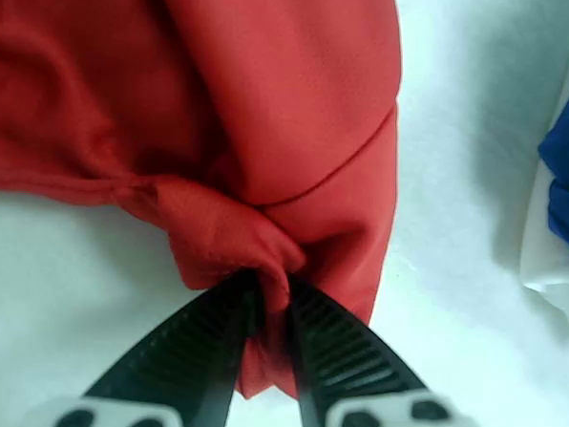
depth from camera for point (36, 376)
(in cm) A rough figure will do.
About 12 cm.
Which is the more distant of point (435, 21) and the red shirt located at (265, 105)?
Point (435, 21).
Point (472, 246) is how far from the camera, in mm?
About 152 mm.
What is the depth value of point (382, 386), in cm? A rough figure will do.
About 8 cm.
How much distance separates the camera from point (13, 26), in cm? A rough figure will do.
About 11 cm.
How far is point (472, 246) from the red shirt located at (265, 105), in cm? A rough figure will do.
About 9 cm.
